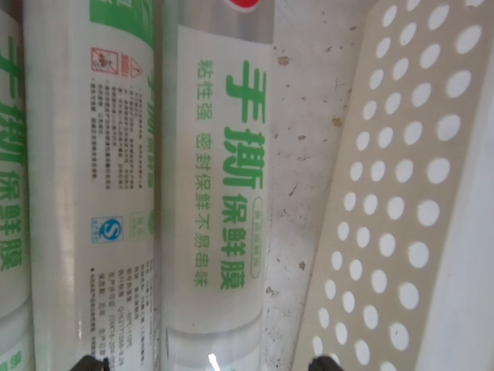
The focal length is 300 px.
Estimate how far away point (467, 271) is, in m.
0.203
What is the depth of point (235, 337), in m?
0.121
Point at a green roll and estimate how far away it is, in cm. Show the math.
Location: (216, 168)
Edges: (162, 202), (267, 203)
Apparent span = sqrt((267 - 162)**2 + (203 - 202)**2) = 105 px
Actual span ~ 4.3 cm
Depth = focal length * actual span / apparent span = 300 * 4.3 / 105 = 12.3 cm
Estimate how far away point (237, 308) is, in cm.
12.0
